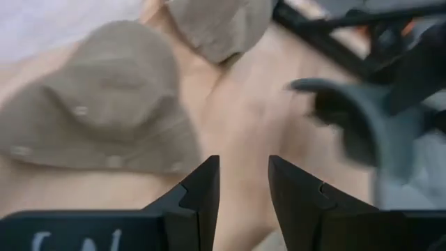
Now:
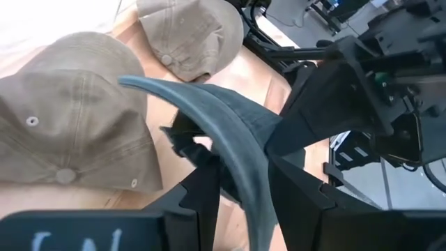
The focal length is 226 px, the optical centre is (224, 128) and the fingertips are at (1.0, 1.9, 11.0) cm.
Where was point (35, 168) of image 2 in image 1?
[87, 155]
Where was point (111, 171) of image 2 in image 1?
[153, 155]
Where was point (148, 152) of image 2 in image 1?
[187, 135]
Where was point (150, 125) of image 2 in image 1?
[187, 108]
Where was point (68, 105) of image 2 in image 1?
[110, 94]
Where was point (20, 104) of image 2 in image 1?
[69, 94]
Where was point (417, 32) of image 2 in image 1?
out of view
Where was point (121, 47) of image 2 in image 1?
[151, 33]
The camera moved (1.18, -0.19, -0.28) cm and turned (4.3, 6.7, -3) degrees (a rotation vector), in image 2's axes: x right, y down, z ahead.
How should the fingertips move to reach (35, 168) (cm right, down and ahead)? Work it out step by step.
In image 1: (87, 155)
Lens distortion: small
Without the rotation = (87, 155) rotated by (-4.3, -6.7, 3) degrees = (44, 167)
Disparity in x = 44 - 35 = 9 px, too small to triangulate
Depth by eye ≈ 21.1 cm
Right of the camera ≈ -17.9 cm
Down from the camera ≈ 3.8 cm
From the fingertips = (right, down, depth) - fingertips = (-17.9, 3.8, 21.1) - (1.0, 1.9, 11.0) = (-18.9, 1.9, 10.1) cm
Between the fingers? no
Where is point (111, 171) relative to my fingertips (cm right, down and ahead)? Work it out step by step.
In image 1: (153, 155)
Lens distortion: small
Without the rotation = (153, 155) rotated by (-4.3, -6.7, 3) degrees = (120, 169)
Disparity in x = 120 - 111 = 9 px, too small to triangulate
Depth by eye ≈ 23.9 cm
Right of the camera = (x - centre x) · depth / focal length = (111 - 224) · 23.9 / 226 = -11.9 cm
Down from the camera = (y - centre y) · depth / focal length = (171 - 128) · 23.9 / 226 = 4.5 cm
From the fingertips = (right, down, depth) - fingertips = (-11.9, 4.5, 23.9) - (1.0, 1.9, 11.0) = (-12.9, 2.6, 12.9) cm
Between the fingers? no
